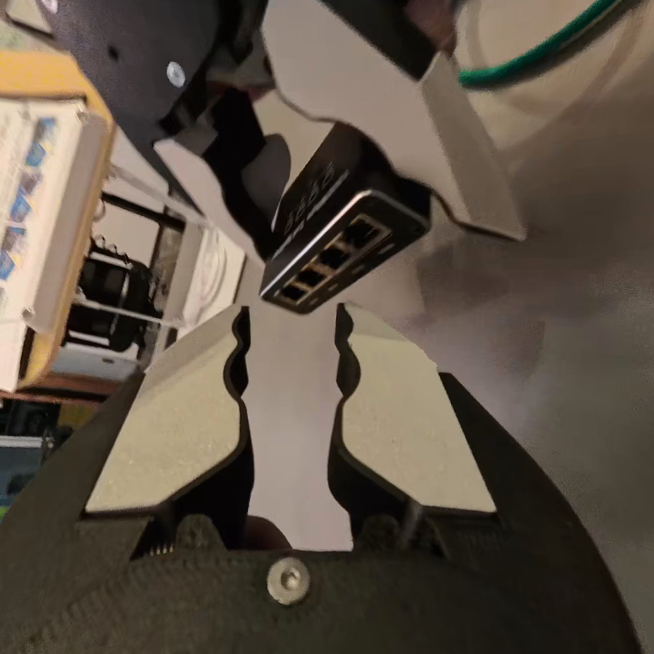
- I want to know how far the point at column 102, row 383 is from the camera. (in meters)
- 2.400 m.
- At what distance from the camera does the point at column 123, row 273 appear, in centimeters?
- 211.8 cm.
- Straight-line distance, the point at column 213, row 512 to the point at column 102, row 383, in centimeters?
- 287.1 cm.
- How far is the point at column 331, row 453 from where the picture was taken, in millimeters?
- 83 mm.
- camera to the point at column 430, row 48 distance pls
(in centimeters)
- 9.0 cm.
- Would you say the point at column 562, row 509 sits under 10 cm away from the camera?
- Yes.
